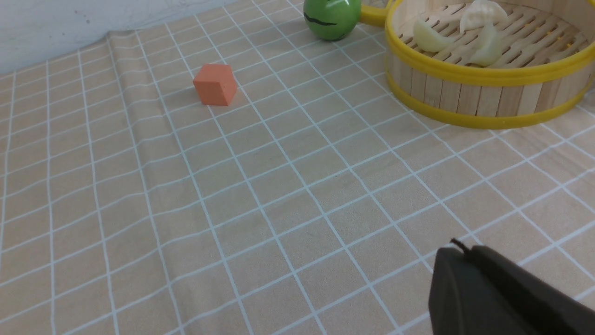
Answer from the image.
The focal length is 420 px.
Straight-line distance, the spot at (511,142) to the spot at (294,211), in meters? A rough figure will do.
approximately 0.22 meters

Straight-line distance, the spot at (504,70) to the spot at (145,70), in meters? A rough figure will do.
approximately 0.47 meters

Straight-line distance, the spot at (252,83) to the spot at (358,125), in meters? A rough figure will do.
approximately 0.16 meters

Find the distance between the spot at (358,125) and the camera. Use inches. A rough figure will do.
approximately 18 inches

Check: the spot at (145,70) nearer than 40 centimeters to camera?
nope

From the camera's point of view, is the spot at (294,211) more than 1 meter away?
nope

